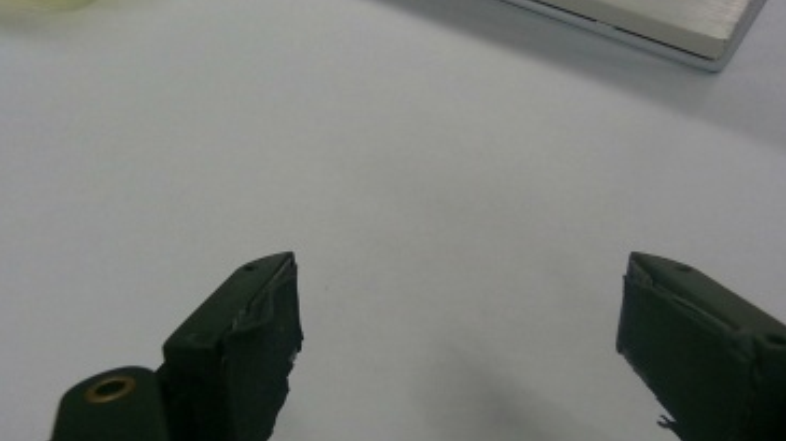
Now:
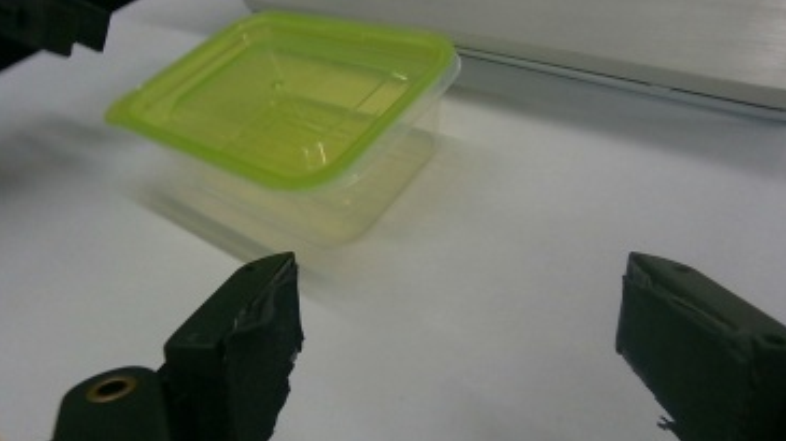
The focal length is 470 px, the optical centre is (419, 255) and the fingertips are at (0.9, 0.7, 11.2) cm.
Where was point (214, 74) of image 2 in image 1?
out of view
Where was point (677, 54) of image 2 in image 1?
out of view
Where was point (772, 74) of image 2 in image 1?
[705, 21]
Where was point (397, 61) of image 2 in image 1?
out of view
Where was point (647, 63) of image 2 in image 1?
[597, 0]
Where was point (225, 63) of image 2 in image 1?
out of view
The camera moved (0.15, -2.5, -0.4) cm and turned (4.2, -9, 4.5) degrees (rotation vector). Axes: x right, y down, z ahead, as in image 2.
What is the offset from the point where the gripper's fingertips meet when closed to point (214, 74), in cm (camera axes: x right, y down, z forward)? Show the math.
In image 1: out of view, so can't triangulate
Depth by eye ≈ 25.6 cm
Right of the camera ≈ -11.3 cm
Down from the camera ≈ -10.0 cm
Offset = (right, down, depth) - fingertips = (-11.3, -10.0, 25.6) - (0.9, 0.7, 11.2) = (-12.2, -10.7, 14.4) cm
Between the fingers? no
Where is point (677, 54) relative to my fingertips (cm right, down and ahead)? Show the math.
In image 1: out of view, so can't triangulate
Depth by eye ≈ 23.2 cm
Right of the camera ≈ 12.9 cm
Down from the camera ≈ -10.0 cm
Offset = (right, down, depth) - fingertips = (12.9, -10.0, 23.2) - (0.9, 0.7, 11.2) = (12.0, -10.7, 12.0) cm
Between the fingers? no
